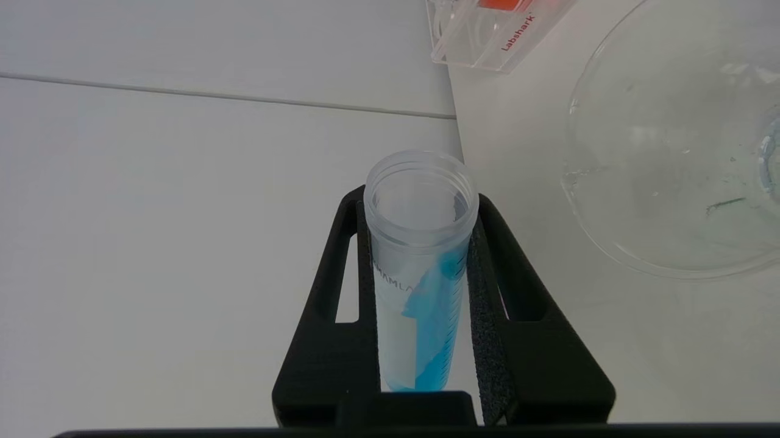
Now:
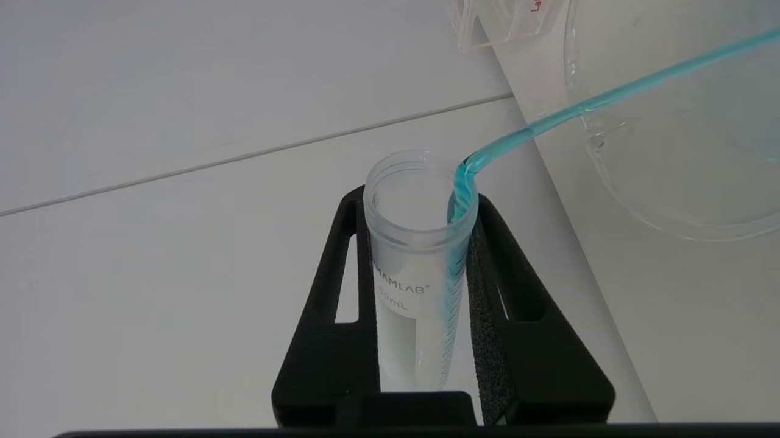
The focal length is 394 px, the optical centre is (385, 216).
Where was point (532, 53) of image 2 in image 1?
[485, 86]
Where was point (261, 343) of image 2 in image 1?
[145, 299]
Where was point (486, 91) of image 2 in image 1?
[433, 106]
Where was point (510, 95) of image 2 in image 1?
[453, 117]
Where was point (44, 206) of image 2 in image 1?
out of view
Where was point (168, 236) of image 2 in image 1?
[49, 153]
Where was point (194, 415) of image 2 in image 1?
[35, 370]
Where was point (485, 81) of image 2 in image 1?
[432, 95]
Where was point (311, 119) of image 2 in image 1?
[257, 75]
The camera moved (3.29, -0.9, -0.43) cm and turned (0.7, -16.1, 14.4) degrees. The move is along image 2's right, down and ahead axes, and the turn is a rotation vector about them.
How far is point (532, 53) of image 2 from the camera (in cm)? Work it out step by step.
Match in image 1: (485, 86)
Lens distortion: small
With the camera's turn undone = (485, 86) rotated by (-0.7, 16.1, -14.4) degrees = (572, 40)
Shift in x = 572 - 532 = 40 px
Pixels from centre = 572 - 385 = 187 px
Depth = (focal length * move right - pixels from centre * move ahead) / shift = (394 * 3.29 - 187 * (-0.43)) / 40 = (1296.26 - (-80.41)) / 40 = 1376.67 / 40 = 34.4 cm
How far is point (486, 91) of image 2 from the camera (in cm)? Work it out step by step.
Match in image 1: (433, 106)
Lens distortion: small
With the camera's turn undone = (433, 106) rotated by (-0.7, 16.1, -14.4) degrees = (519, 81)
Shift in x = 519 - 486 = 33 px
Pixels from centre = 519 - 385 = 134 px
Depth = (focal length * move right - pixels from centre * move ahead) / shift = (394 * 3.29 - 134 * (-0.43)) / 33 = (1296.26 - (-57.62)) / 33 = 1353.88 / 33 = 41.0 cm
